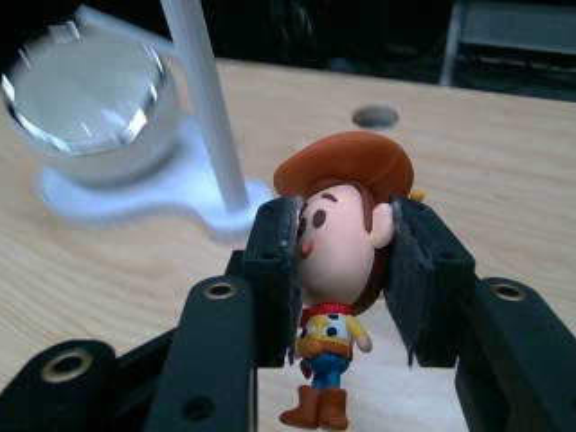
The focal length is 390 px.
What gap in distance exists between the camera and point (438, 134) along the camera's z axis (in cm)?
37.6

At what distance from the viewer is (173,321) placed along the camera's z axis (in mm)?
261

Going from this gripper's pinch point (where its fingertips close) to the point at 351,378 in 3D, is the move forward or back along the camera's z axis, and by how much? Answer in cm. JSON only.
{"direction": "forward", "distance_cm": 10.8}

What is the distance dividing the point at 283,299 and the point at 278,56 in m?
1.782

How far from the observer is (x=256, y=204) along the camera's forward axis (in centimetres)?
31.5

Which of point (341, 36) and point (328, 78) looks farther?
point (341, 36)

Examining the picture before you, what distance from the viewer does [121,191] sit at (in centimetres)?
35.1

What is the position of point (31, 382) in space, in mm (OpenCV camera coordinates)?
(-35, 23, 55)

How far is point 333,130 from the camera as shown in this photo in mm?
403

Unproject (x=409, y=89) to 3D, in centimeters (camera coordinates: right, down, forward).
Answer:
(14.1, -14.7, 44.4)

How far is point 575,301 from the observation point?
0.766 feet

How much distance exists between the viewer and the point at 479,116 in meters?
0.388

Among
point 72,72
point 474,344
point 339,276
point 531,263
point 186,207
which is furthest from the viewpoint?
point 72,72

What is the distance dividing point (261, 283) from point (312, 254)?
0.070 feet

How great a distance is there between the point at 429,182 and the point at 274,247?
28.0 centimetres

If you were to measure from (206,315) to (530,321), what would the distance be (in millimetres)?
52

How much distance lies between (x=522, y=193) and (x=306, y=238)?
0.920 feet

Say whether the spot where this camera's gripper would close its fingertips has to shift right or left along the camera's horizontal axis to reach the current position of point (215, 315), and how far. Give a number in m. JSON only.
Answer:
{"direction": "left", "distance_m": 0.027}

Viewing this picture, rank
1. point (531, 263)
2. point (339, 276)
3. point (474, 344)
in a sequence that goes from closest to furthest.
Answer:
point (474, 344)
point (339, 276)
point (531, 263)

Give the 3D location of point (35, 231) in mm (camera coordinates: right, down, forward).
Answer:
(-218, 13, 348)

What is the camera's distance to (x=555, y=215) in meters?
0.285

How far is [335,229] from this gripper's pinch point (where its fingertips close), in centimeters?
1.7

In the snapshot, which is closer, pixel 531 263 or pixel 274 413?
pixel 274 413

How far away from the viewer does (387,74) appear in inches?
70.63

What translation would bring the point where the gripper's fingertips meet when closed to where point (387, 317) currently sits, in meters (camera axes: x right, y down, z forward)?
(0.048, 0.058, 0.131)

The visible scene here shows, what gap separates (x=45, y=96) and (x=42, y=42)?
4.5cm

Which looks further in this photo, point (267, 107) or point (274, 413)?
point (267, 107)
